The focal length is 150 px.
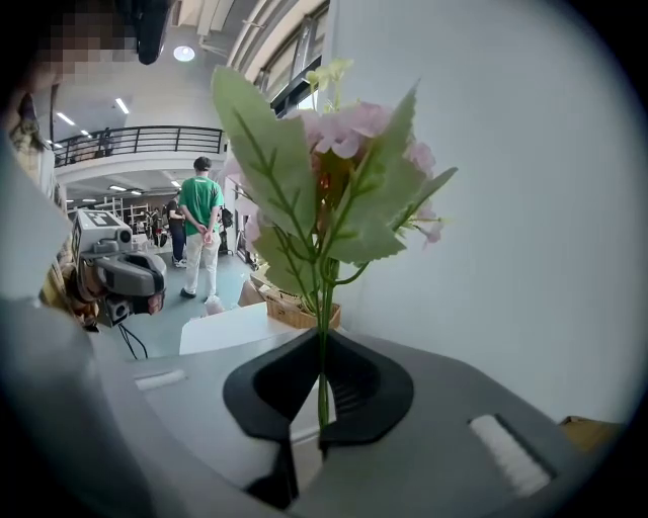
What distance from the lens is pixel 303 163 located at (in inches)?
2.71

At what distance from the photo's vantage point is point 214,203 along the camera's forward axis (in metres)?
1.513

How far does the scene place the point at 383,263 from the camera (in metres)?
0.548

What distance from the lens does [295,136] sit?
0.062 m

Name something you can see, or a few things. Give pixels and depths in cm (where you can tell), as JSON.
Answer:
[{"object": "blooms", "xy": [344, 131]}, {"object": "green shirt", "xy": [201, 199], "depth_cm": 141.0}]

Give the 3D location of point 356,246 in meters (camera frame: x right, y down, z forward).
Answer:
(0.019, -0.005, 0.088)

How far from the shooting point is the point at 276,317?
589mm

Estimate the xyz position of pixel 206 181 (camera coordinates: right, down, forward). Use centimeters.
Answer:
(-134.5, -83.3, 140.3)

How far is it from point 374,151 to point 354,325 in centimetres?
74.3

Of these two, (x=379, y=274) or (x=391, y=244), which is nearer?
(x=391, y=244)

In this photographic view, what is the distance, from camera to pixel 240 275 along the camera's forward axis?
8.384 ft

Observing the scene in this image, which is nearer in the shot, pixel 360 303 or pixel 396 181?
pixel 396 181

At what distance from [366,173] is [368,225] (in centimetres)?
2.7

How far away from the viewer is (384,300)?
22.06 inches

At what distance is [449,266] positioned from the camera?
14.94 inches

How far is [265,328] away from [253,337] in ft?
0.198

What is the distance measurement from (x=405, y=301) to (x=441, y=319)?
0.449 feet

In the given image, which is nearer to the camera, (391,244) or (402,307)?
(391,244)
